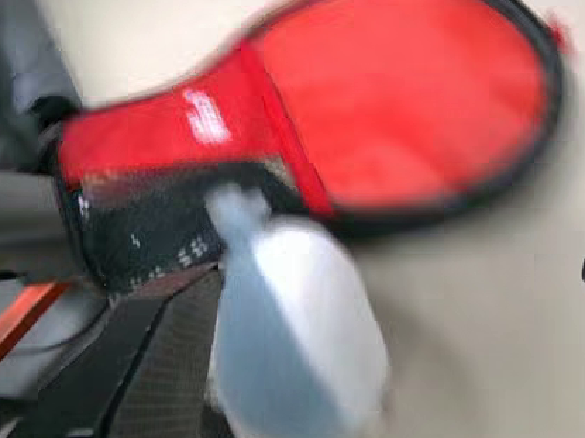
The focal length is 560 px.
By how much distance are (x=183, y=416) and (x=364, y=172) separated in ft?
0.591

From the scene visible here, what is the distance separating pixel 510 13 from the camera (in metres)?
0.280

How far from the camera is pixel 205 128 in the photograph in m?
0.262

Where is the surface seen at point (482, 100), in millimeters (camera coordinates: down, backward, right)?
(-57, -259, 91)

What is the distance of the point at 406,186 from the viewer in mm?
242

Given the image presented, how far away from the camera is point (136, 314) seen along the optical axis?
0.079m

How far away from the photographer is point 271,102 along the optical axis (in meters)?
0.267

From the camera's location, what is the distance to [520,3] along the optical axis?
283 mm

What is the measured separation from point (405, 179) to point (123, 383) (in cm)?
19.5

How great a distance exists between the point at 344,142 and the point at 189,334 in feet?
0.600

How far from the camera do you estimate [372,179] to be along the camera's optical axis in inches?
9.69

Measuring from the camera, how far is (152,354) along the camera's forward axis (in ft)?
0.238

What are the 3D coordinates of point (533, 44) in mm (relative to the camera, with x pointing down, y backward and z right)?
(-88, -269, 121)

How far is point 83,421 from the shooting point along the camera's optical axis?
0.062 m

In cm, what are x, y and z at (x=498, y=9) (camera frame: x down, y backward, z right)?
(-11.0, -28.2, 10.7)
